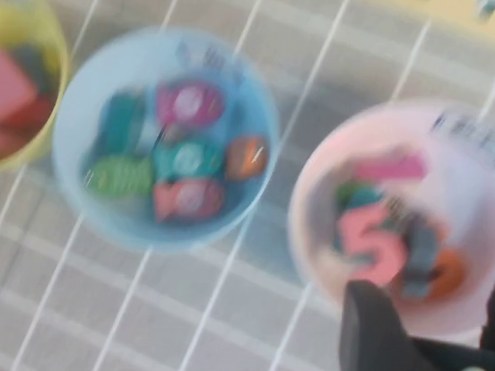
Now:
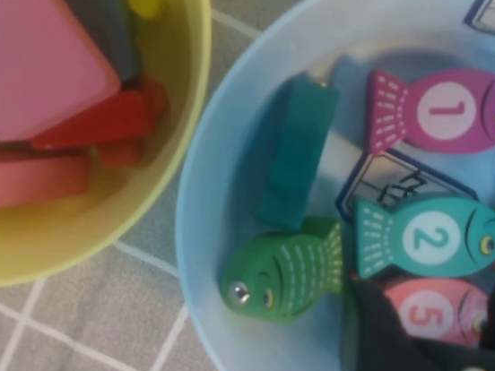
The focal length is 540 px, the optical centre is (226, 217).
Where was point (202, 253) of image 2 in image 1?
[73, 158]
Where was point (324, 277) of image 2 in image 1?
[137, 179]
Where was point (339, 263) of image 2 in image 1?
[148, 176]
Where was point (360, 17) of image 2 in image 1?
[140, 61]
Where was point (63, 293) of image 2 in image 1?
[20, 207]
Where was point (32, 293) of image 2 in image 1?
[5, 208]
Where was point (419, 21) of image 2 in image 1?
[169, 63]
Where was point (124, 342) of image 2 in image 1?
[50, 232]
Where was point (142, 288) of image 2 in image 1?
[60, 202]
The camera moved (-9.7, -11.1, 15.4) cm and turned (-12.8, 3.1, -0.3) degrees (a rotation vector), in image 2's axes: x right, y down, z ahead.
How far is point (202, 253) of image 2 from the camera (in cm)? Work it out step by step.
Match in image 1: (73, 158)
Lens distortion: small
Corrected for the turn = (73, 158) rotated by (12.8, -3.1, 0.3) degrees = (33, 27)
Disparity in y = 27 - 253 = -226 px
Pixels from centre = 27 - 217 = -190 px
Depth = (focal length · move down - pixels from centre · move ahead) / disparity = (540 · (-11.1) - (-190) · 15.4) / (-226) = (-5994 - (-2926)) / (-226) = -3068 / (-226) = 13.6 cm
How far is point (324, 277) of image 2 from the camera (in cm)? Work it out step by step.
Match in image 1: (137, 179)
Lens distortion: small
Corrected for the turn = (137, 179) rotated by (12.8, -3.1, 0.3) degrees = (103, 52)
Disparity in y = 52 - 277 = -225 px
Pixels from centre = 52 - 217 = -165 px
Depth = (focal length · move down - pixels from centre · move ahead) / disparity = (540 · (-11.1) - (-165) · 15.4) / (-225) = (-5994 - (-2541)) / (-225) = -3453 / (-225) = 15.3 cm
